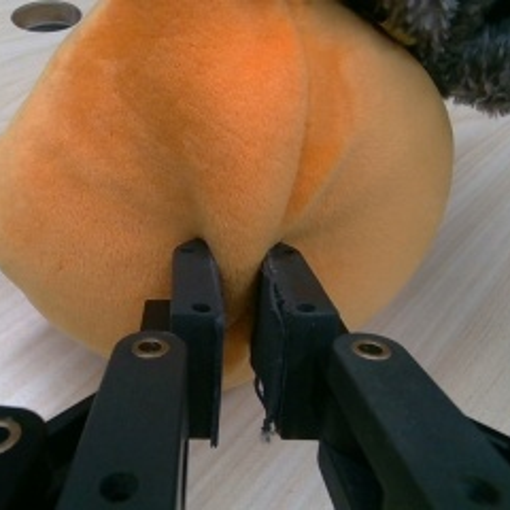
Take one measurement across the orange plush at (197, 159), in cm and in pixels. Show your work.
Real size ≈ 10.2 cm
Opposite edges: (64, 43), (372, 313)
Size in the image = √((372 - 64)² + (313 - 43)²) = 410 px
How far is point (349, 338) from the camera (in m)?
0.07
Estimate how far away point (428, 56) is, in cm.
12.1
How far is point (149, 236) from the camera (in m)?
0.10
